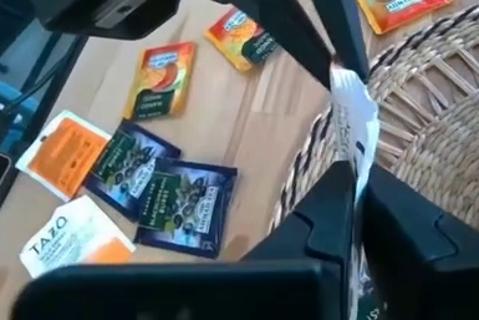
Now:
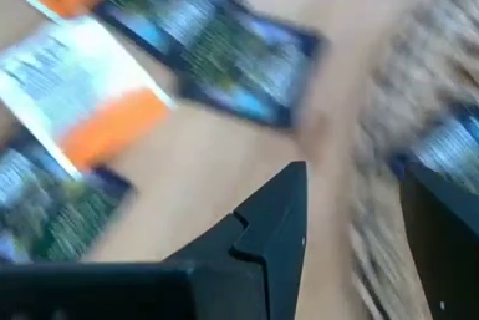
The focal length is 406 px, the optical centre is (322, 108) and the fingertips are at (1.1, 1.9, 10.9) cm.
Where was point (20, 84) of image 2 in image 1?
[38, 255]
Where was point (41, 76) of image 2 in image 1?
[51, 247]
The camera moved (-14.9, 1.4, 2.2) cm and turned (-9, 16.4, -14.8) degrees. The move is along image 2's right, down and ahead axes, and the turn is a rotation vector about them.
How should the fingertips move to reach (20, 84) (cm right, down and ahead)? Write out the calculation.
Same point in image 1: (38, 255)
Lens distortion: small
With the camera's turn undone = (38, 255) rotated by (9, -16.4, 14.8) degrees = (-201, 106)
Parallax in x = -201 − 20 = -221 px
Pixels from centre = -201 − 322 = -523 px
Depth = (focal length × move right − pixels from centre × move ahead) ÷ parallax = (406 × (-14.9) − (-523) × 2.2) ÷ (-221) = (-6049.4 − (-1150.6)) ÷ (-221) = -4898.8 ÷ (-221) = 22.2 cm
Right of the camera ≈ -16.8 cm
Down from the camera ≈ -1.3 cm
Offset = (right, down, depth) − fingertips = (-16.8, -1.3, 22.2) − (1.1, 1.9, 10.9) = (-17.9, -3.2, 11.3) cm
Between the fingers? no
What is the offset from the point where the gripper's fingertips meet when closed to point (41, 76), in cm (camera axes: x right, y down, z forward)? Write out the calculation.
Same point in image 1: (51, 247)
Lens distortion: small
With the camera's turn undone = (51, 247) rotated by (9, -16.4, 14.8) degrees = (-178, 100)
Parallax in x = -178 − 41 = -219 px
Pixels from centre = -178 − 322 = -500 px
Depth = (focal length × move right − pixels from centre × move ahead) ÷ parallax = (406 × (-14.9) − (-500) × 2.2) ÷ (-219) = (-6049.4 − (-1100)) ÷ (-219) = -4949.4 ÷ (-219) = 22.6 cm
Right of the camera ≈ -15.9 cm
Down from the camera ≈ -1.8 cm
Offset = (right, down, depth) − fingertips = (-15.9, -1.8, 22.6) − (1.1, 1.9, 10.9) = (-17.0, -3.7, 11.7) cm
Between the fingers? no
